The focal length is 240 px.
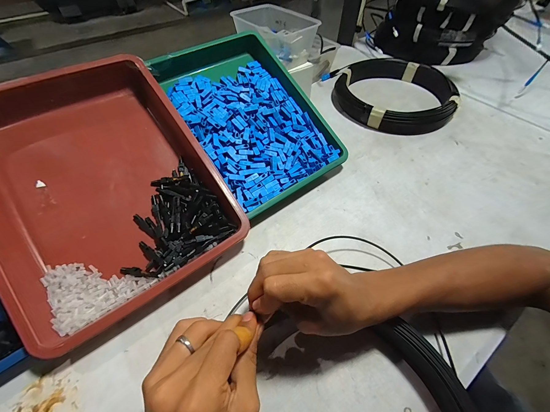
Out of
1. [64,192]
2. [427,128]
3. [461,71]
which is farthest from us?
[461,71]

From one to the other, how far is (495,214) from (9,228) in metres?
0.678

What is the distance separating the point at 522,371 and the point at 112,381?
1345 mm

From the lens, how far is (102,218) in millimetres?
346

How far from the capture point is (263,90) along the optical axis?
461 mm

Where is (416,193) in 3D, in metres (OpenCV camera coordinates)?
(0.243, -0.021, 0.418)

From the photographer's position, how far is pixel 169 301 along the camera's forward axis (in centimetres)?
32.0

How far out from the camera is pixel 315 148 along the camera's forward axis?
17.82 inches

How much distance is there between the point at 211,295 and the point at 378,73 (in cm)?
68.2

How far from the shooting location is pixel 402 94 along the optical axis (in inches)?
23.60

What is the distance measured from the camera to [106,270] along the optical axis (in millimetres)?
326

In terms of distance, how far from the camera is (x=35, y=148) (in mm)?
361

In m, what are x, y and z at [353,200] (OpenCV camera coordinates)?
(0.133, -0.009, 0.415)

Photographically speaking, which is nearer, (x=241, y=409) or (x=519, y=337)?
(x=241, y=409)

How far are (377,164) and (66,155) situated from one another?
51.9 centimetres

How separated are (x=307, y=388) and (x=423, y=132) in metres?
0.519

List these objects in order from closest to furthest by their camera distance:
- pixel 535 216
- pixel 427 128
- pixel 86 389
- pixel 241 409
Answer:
pixel 241 409 < pixel 86 389 < pixel 535 216 < pixel 427 128

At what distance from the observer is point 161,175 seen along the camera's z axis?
1.258 feet

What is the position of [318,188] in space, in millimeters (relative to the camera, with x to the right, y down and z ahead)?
(77, -32, 434)

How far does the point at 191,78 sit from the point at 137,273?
345mm

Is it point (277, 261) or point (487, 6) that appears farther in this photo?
point (487, 6)

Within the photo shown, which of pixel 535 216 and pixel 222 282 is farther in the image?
pixel 535 216

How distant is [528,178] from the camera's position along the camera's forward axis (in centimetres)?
42.7
